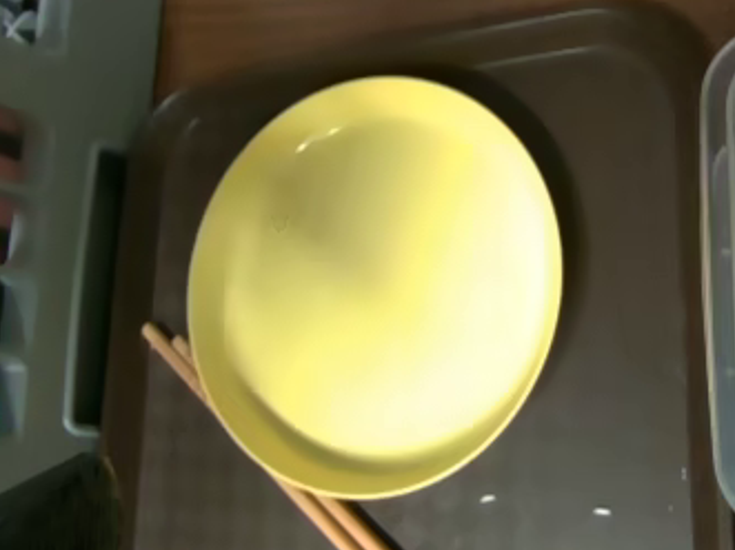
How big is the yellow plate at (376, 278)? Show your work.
Physical span: about 18.6 cm
Edges: (375, 78), (375, 495)
Apparent span = 495 - 78 = 417 px
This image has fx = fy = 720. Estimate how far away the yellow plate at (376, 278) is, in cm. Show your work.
Depth = focal length * physical span / apparent span = 720 * 18.6 / 417 = 32.1 cm
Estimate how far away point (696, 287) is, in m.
0.280
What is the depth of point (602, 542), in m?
0.278
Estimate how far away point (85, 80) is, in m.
0.374
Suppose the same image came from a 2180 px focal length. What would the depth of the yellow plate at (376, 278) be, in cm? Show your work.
Depth = focal length * physical span / apparent span = 2180 * 18.6 / 417 = 97.2 cm
